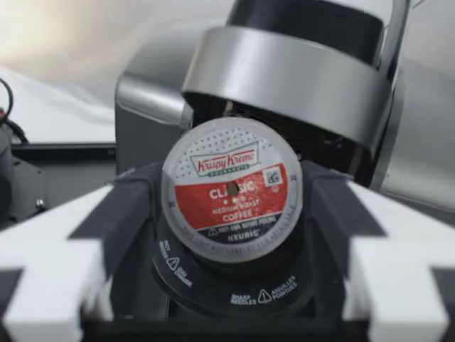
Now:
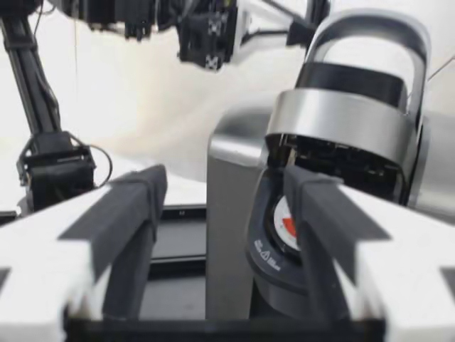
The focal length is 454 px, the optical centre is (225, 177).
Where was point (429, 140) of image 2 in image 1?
[403, 102]
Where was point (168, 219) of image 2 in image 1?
[94, 159]
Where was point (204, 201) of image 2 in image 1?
hidden
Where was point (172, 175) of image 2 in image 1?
[104, 106]
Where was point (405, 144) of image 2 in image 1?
[376, 117]
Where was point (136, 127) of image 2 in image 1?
[60, 47]
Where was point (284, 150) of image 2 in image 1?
[214, 108]
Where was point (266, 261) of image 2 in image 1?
[176, 270]
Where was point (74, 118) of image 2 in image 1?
out of view
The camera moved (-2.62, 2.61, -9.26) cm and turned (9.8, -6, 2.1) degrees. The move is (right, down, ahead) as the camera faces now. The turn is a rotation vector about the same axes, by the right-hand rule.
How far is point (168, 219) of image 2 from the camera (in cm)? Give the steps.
Match in image 1: (94, 159)
Lens distortion: small
With the camera's turn undone = (94, 159) rotated by (-9.8, 6, -2.1) degrees = (144, 240)
Parallax in x = 144 - 168 = -24 px
Pixels from centre = 144 - 225 = -81 px
Depth = (focal length * move right - pixels from centre * move ahead) / parallax = (454 * (-2.62) - (-81) * (-9.26)) / (-24) = (-1189.48 - 750.06) / (-24) = -1939.54 / (-24) = 80.8 cm
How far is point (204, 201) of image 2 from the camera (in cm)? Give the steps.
Match in image 1: hidden, so can't triangulate
Depth by eye ≈ 90.2 cm
